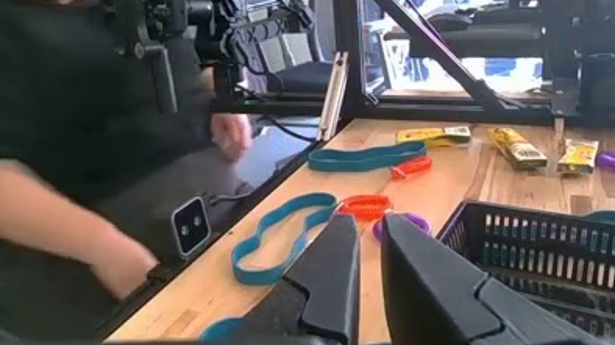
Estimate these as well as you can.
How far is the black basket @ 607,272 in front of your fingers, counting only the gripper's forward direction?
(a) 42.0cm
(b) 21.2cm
b
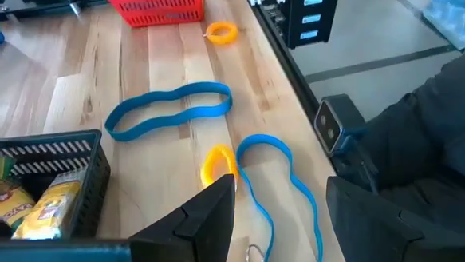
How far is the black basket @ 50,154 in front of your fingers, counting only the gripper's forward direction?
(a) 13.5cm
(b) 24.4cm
a
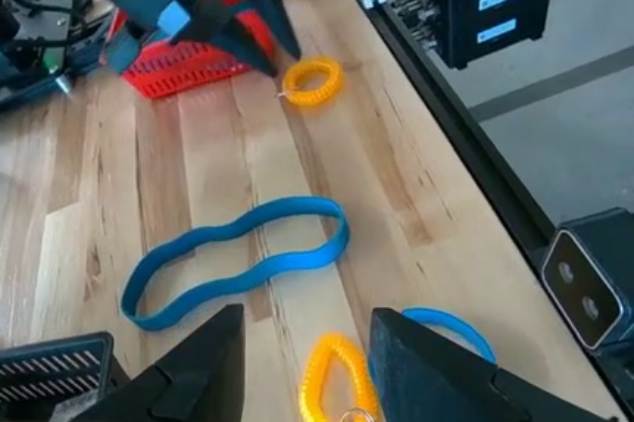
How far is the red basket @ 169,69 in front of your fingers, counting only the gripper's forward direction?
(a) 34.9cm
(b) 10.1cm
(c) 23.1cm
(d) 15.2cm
a
